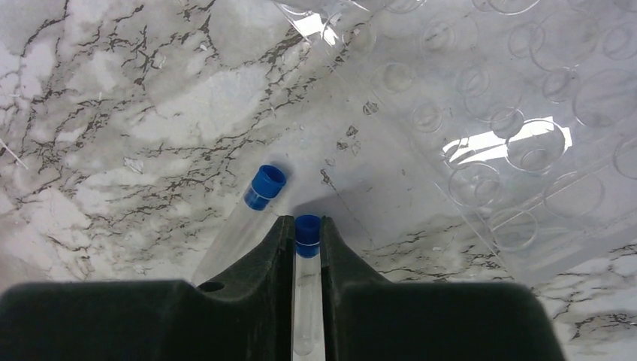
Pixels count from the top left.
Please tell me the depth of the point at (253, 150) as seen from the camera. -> 14.5 centimeters
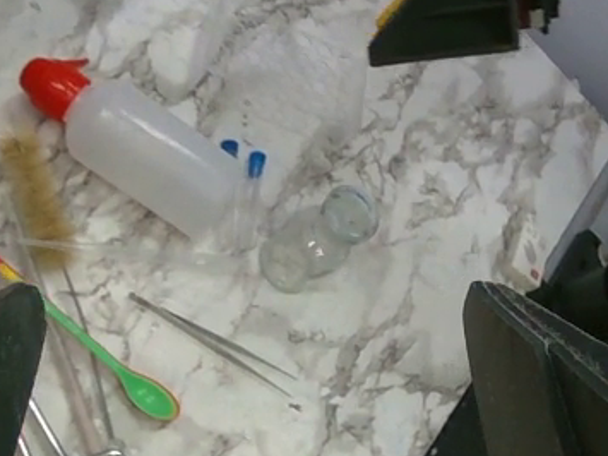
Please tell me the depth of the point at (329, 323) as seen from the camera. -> 52.7 centimeters
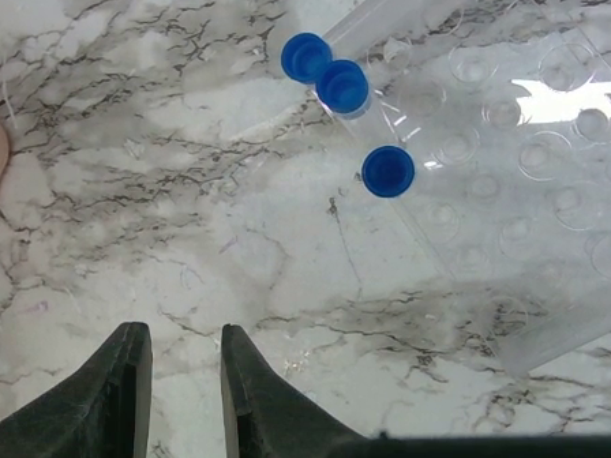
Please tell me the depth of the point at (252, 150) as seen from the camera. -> 25.9 centimeters
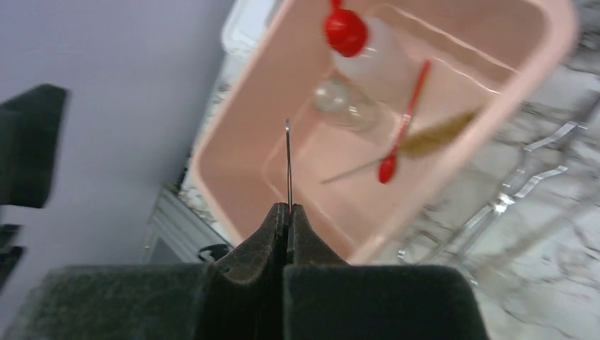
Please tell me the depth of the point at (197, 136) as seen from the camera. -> 60.3 centimeters
